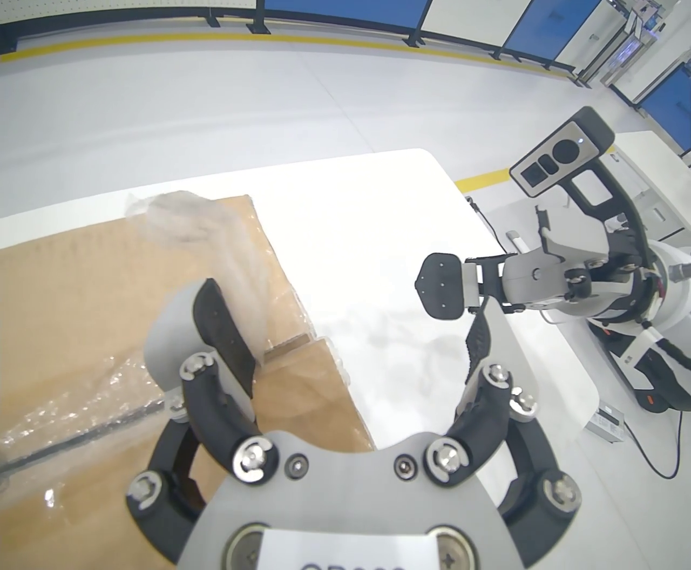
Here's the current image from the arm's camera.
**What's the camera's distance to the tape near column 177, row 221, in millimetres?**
162

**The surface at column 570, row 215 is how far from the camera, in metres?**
0.118

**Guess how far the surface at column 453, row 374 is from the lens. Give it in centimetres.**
35.8

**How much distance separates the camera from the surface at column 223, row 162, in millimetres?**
1168

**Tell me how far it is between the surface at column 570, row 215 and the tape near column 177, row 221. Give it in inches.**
8.7

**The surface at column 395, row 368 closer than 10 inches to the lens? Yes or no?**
No.

